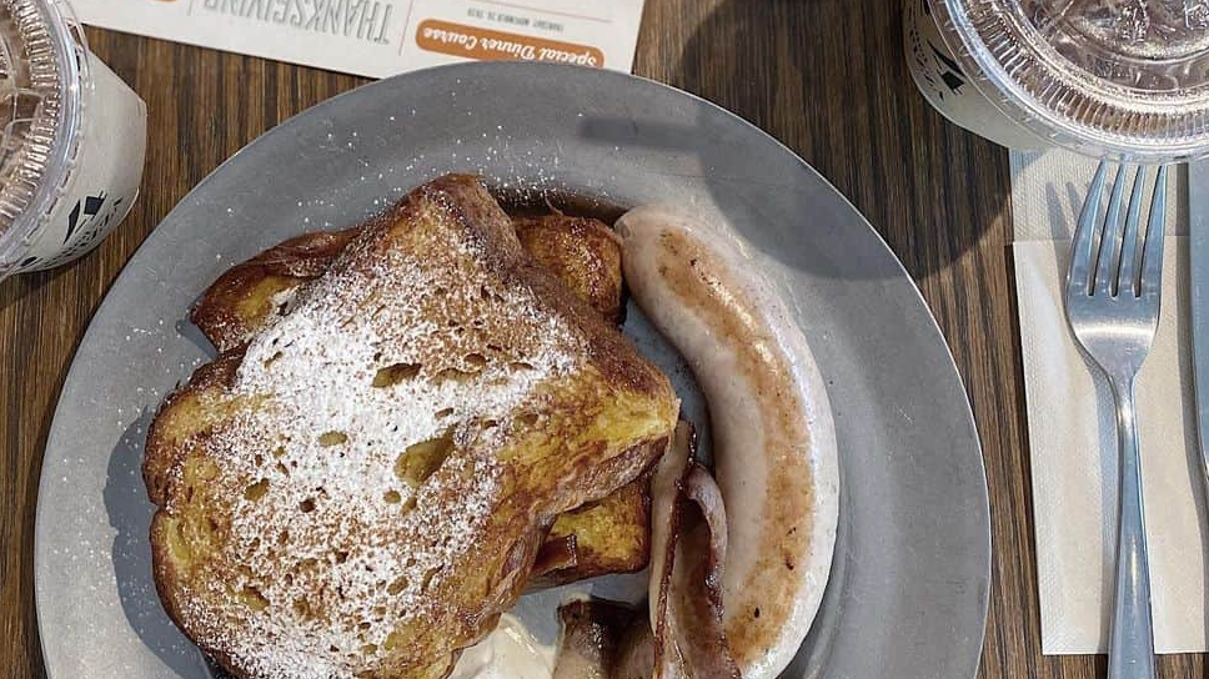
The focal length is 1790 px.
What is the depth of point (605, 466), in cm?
46.2
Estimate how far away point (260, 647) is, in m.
0.461
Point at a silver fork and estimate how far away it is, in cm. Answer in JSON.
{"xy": [1123, 353], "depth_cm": 51.1}
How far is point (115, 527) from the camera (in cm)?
49.6
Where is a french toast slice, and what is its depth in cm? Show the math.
Pixel: (392, 454)
Edge pixels: (195, 642), (565, 287)
Span in pixels = √((565 - 195)² + (642 - 287)²) = 513 px
Physical span ≈ 13.2 cm
Distance from the camera = focal length × physical span / span in pixels = 1790 × 13.2 / 513 = 46.1 cm
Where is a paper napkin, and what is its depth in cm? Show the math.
Pixel: (1092, 432)
Edge pixels: (1058, 152), (1157, 648)
Span in pixels = √((1157 - 1058)² + (648 - 152)²) = 506 px
Physical span ≈ 14.5 cm
Distance from the camera = focal length × physical span / span in pixels = 1790 × 14.5 / 506 = 51.3 cm
